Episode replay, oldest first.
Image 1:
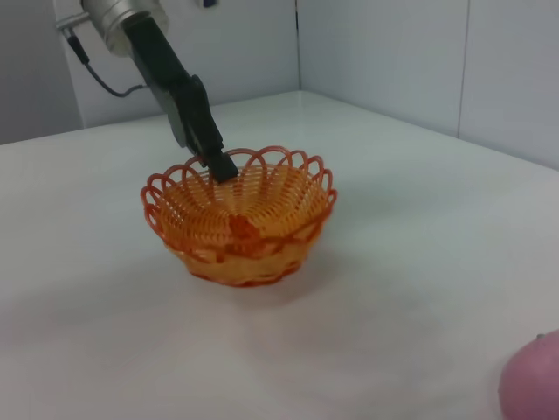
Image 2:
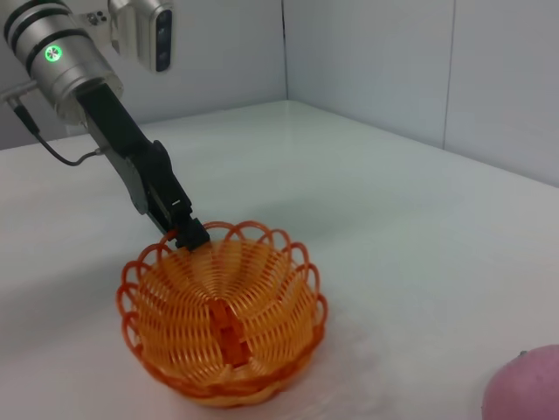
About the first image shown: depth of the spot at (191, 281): 426 mm
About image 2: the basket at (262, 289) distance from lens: 387 mm
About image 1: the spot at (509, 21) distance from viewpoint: 592 mm
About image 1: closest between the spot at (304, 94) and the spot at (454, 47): The spot at (454, 47)
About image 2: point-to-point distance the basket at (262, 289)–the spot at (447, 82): 429 mm
